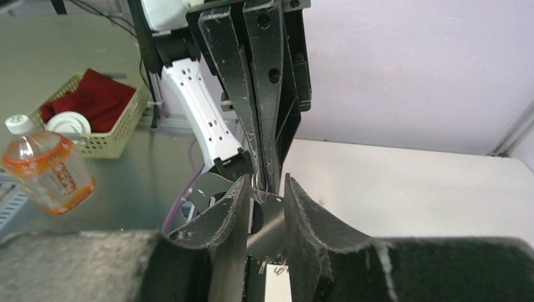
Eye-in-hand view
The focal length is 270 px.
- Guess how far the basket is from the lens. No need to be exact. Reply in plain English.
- Roughly 61 cm.
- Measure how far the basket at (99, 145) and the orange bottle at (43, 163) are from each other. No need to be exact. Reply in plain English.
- Best guess: 17 cm.
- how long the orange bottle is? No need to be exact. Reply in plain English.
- Estimated 19 cm.
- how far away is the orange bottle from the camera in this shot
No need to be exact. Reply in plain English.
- About 45 cm.
